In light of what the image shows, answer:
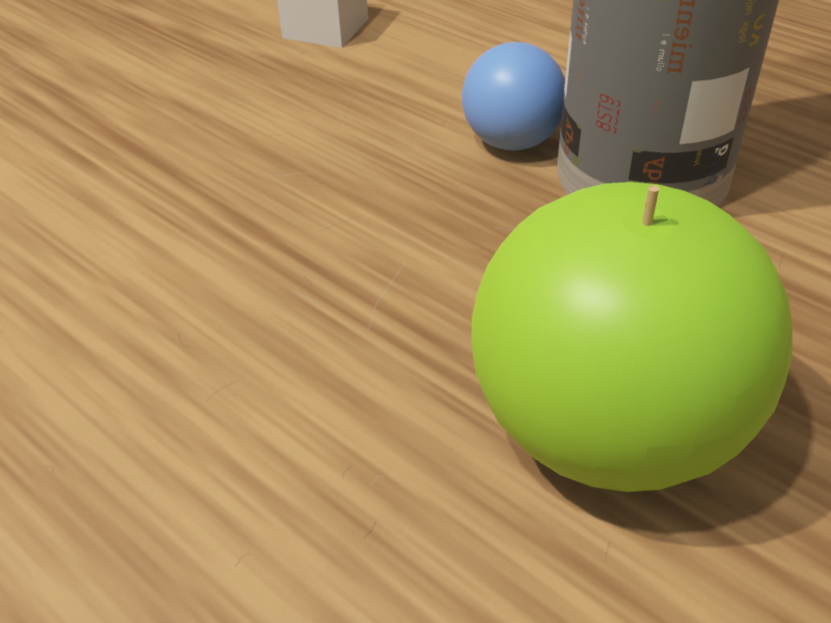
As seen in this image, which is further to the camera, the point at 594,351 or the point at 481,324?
the point at 481,324

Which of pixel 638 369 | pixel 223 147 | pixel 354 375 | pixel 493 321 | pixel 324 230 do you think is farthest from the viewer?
pixel 223 147

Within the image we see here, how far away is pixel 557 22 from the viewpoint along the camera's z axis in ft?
1.503

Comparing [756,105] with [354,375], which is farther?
[756,105]

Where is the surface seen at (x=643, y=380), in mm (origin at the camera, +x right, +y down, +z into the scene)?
(52, 16, 203)

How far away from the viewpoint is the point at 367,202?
1.159ft

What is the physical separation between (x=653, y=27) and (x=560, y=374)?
13.6 centimetres

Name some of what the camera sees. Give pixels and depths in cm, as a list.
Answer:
- ball (513, 96): 34.5 cm

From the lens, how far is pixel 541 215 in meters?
0.232

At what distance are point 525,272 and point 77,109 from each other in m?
0.275

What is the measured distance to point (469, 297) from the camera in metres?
0.312

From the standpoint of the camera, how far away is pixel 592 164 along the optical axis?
0.332m

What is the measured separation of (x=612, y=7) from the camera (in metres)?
0.290

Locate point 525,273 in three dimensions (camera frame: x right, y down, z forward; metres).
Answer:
(0.027, -0.009, 0.220)

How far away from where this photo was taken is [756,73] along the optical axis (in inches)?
12.18

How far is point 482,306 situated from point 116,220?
18.1cm

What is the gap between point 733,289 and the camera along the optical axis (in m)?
0.208

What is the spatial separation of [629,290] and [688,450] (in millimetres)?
41
